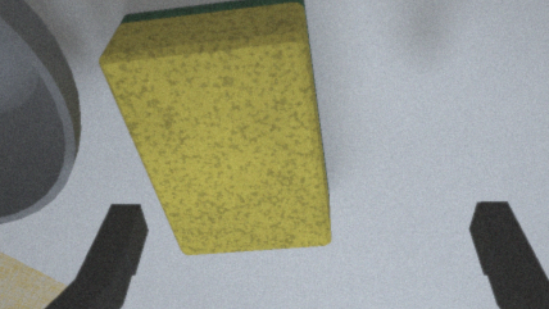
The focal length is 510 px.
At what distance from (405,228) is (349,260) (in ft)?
0.12

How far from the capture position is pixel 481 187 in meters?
0.22

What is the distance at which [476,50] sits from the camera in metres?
0.18

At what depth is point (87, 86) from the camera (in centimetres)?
19.4

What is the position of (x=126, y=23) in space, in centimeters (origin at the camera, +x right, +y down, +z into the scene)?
(-4.8, -4.2, 16.6)

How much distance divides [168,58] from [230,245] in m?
0.09

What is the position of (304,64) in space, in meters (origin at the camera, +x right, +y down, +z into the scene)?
(0.009, -0.026, 0.150)

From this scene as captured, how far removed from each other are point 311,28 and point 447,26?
0.150 ft

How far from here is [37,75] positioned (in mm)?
186

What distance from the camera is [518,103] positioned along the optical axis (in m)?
0.19

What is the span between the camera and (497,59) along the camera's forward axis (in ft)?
0.58

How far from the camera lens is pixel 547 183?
0.22 m

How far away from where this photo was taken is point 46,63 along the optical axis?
0.469ft
